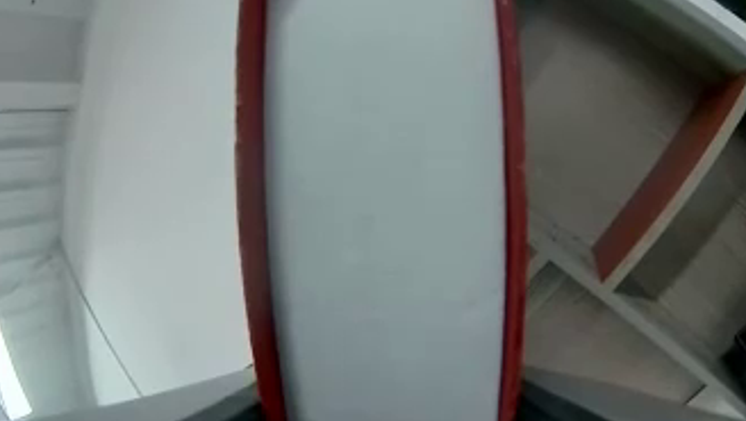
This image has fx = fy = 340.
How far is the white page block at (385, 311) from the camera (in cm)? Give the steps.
Physical span ≈ 4.6 cm
Edge pixels: (276, 315), (503, 308)
Span in the image = √((503 - 276)² + (315 - 308)²) = 227 px
Depth = focal length · physical span / span in the image = 340 · 4.6 / 227 = 6.9 cm
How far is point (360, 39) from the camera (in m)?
0.061
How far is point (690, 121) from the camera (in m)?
0.313
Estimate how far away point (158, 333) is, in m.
1.005
